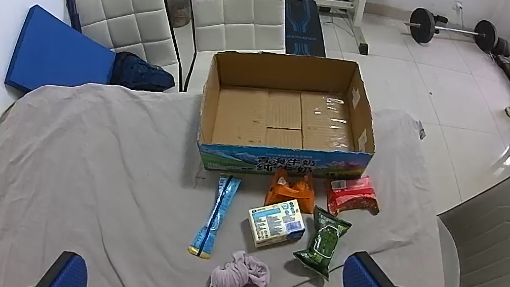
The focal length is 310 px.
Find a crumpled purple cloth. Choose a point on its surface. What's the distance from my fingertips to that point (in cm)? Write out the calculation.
Where the fingertips would meet: pixel (213, 241), depth ≈ 13.1 cm
Crumpled purple cloth: pixel (238, 276), depth ≈ 48.9 cm
Forward = object depth - fingertip depth = 48.9 - 13.1 = 35.8 cm
Right of the fingertips ≈ 4.1 cm
Down from the fingertips ≈ 15.7 cm
Distance = √(forward² + right² + down²) = √(35.8² + 4.1² + 15.7²) = 39.3 cm
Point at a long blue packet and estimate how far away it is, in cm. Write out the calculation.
Location: (214, 215)
Edges: (197, 256), (230, 176)
Apparent span = √((230 - 197)² + (256 - 176)²) = 87 px
Actual span ≈ 16.5 cm
Depth = focal length · actual span / apparent span = 310 · 16.5 / 87 = 58.8 cm
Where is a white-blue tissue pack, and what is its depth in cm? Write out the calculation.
Location: (275, 223)
Edges: (250, 230), (302, 218)
Apparent span = √((302 - 250)² + (230 - 218)²) = 53 px
Actual span ≈ 9.4 cm
Depth = focal length · actual span / apparent span = 310 · 9.4 / 53 = 55.0 cm
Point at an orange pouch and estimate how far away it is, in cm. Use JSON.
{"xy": [289, 189], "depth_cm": 56.0}
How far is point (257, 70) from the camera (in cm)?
69.6
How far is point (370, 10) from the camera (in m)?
2.082
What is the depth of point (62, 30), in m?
0.924
